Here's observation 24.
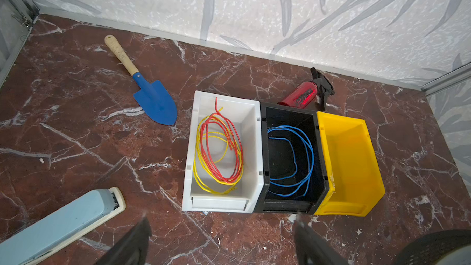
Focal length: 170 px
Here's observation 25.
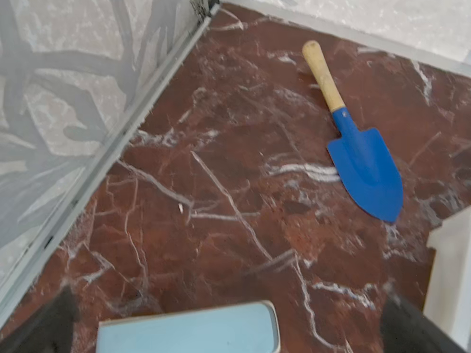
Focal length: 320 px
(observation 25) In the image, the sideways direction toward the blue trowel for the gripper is right.
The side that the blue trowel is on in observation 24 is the left.
